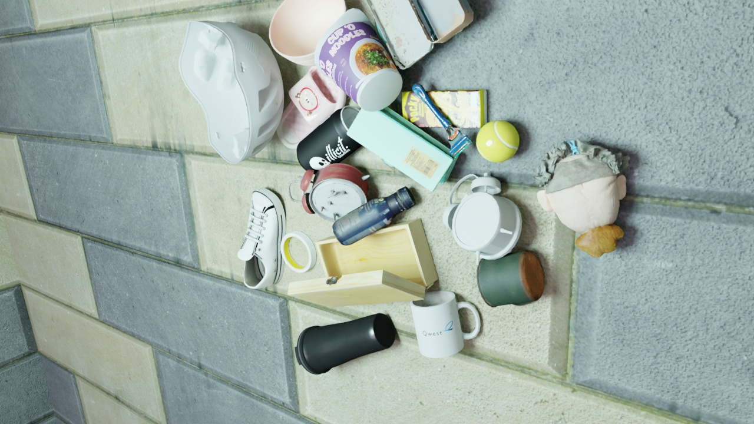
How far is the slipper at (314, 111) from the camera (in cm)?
106.1
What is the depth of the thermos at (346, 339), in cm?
114.9
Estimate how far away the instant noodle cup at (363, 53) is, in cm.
89.6
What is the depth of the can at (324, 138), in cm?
103.0
